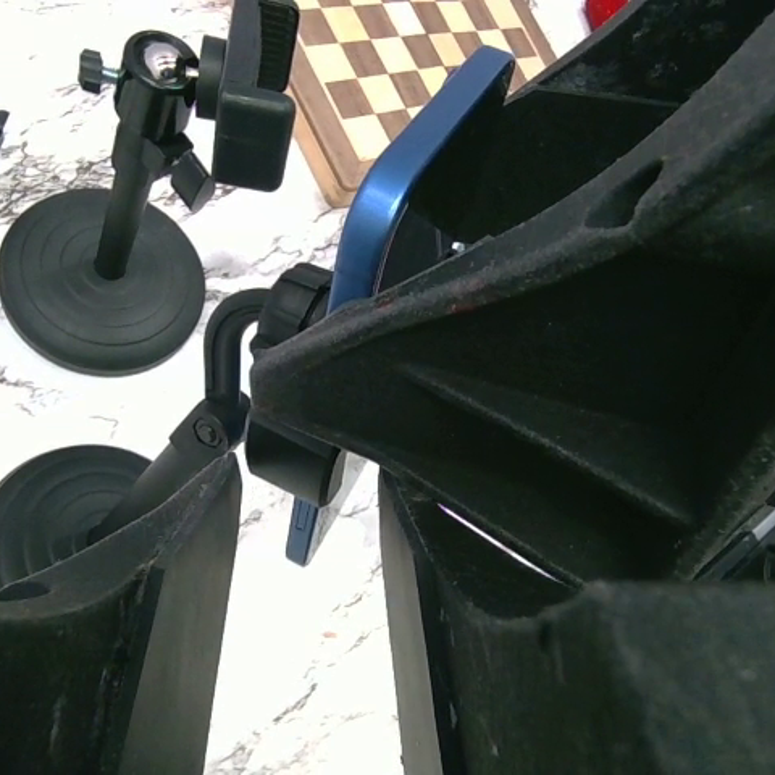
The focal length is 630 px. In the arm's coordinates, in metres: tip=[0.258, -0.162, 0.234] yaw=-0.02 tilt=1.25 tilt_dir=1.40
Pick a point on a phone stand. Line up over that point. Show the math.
Phone stand: pixel (99, 273)
Spot straight below the gripper: (308, 474)
Error right in the image: about -0.048 m
Error up in the image: about 0.147 m
Image right, in the arm's axes = (cos(yaw), sin(yaw)) = (cos(-0.02), sin(-0.02)) = (1.000, -0.020)
Image up, in the arm's axes = (-sin(yaw), cos(yaw)) = (0.020, 1.000)
Move = error right * image right + error up * image up = -0.048 * (1.000, -0.020) + 0.147 * (0.020, 1.000) = (-0.045, 0.148) m
Goal = tip + move = (0.258, -0.162) + (-0.045, 0.148) = (0.213, -0.014) m
Distance to move = sqrt((-0.045)^2 + 0.148^2) = 0.155 m
Lined up before the move (within 0.02 m)? 0.155 >= 0.02, so no
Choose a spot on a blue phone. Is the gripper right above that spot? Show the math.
Blue phone: pixel (380, 217)
Spot straight below the gripper: (308, 474)
Error right in the image: about -0.015 m, after correcting for the viewing angle (in raw pixels, the point is right of the landing spot)
Error up in the image: about 0.025 m
Image right, in the arm's axes = (cos(yaw), sin(yaw)) = (cos(-0.02), sin(-0.02)) = (1.000, -0.020)
Image up, in the arm's axes = (-sin(yaw), cos(yaw)) = (0.020, 1.000)
Move = error right * image right + error up * image up = -0.015 * (1.000, -0.020) + 0.025 * (0.020, 1.000) = (-0.014, 0.025) m
Goal = tip + move = (0.258, -0.162) + (-0.014, 0.025) = (0.244, -0.137) m
Distance to move = sqrt((-0.014)^2 + 0.025^2) = 0.029 m
Lined up (within 0.02 m)? 0.029 >= 0.02, so no
